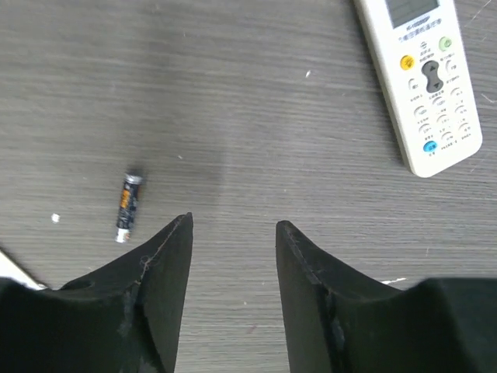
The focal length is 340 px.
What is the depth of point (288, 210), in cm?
22.4
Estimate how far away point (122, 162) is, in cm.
19.7
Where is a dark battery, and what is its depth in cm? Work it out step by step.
Position in the image: (129, 203)
Edges: (121, 242), (134, 174)
Size in pixels = √((134 − 121)² + (242 − 174)²) = 69 px
Actual size ≈ 4.2 cm
Distance = focal length × actual size ÷ size in pixels = 340 × 4.2 ÷ 69 = 20.7 cm
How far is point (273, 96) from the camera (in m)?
0.204
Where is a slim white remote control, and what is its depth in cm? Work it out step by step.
Position in the image: (410, 26)
Edges: (384, 91), (467, 65)
Size in pixels = √((467 − 384)² + (91 − 65)²) = 87 px
Actual size ≈ 5.1 cm
Distance = focal length × actual size ÷ size in pixels = 340 × 5.1 ÷ 87 = 19.9 cm
